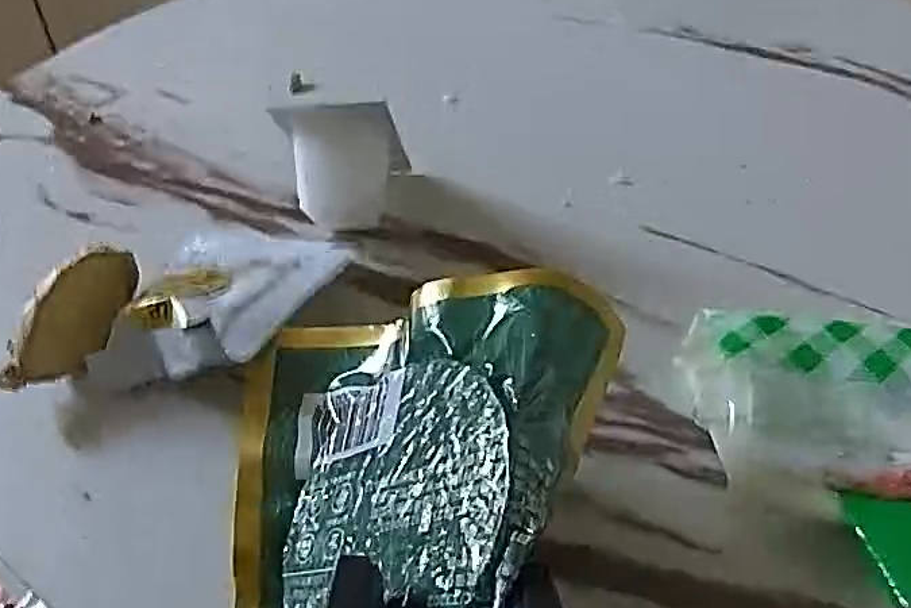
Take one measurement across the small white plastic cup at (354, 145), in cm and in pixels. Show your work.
Actual span ~ 2.9 cm
Opposite edges: (293, 164), (397, 133)
Span in the image = sqrt((397 - 293)**2 + (164 - 133)**2) = 109 px
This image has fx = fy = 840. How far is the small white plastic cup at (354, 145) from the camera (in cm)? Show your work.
Depth = focal length * actual span / span in the image = 840 * 2.9 / 109 = 22.3 cm
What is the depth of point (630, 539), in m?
0.16
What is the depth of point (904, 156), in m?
0.24
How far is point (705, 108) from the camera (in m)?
0.26
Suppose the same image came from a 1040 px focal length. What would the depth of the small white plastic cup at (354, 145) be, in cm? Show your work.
Depth = focal length * actual span / span in the image = 1040 * 2.9 / 109 = 27.7 cm
